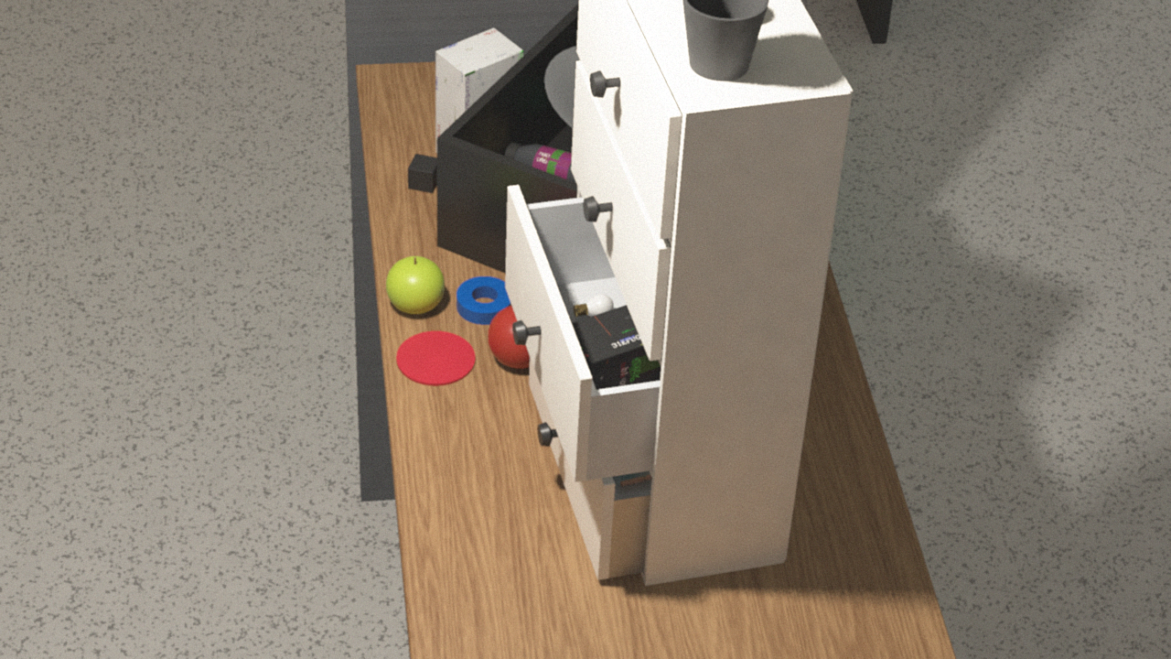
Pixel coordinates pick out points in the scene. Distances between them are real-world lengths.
The distance of pixel (x=533, y=261) from pixel (x=45, y=613) is about 5 feet.
From the camera, the coaster at pixel (x=435, y=358) is more distant than the cup at pixel (x=722, y=36) by 2 feet.
The direct distance between the cup at pixel (x=722, y=36) and pixel (x=711, y=548) works out to 2 feet.
From the viewpoint of this photo, the bulb at pixel (x=594, y=306) is 9 feet away.
From where the picture was taken, pixel (x=881, y=113) is about 16 feet away.
Measured in 3D, the distance from the coaster at pixel (x=435, y=358) to the bulb at pixel (x=594, y=306) is 1 foot.
The depth at pixel (x=821, y=355) is 9 feet.
Between pixel (x=821, y=355) and pixel (x=881, y=113), the distance is 7 feet.
